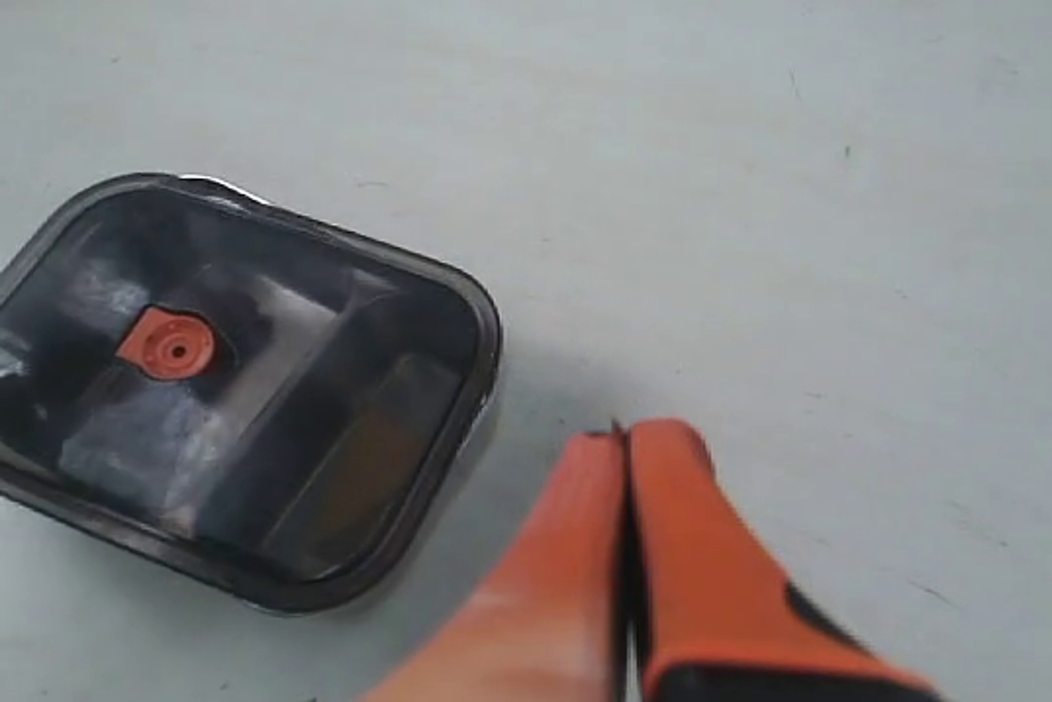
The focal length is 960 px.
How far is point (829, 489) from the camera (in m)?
0.453
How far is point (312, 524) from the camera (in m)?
0.447
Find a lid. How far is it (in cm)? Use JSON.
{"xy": [245, 389], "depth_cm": 48.3}
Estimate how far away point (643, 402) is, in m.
0.479
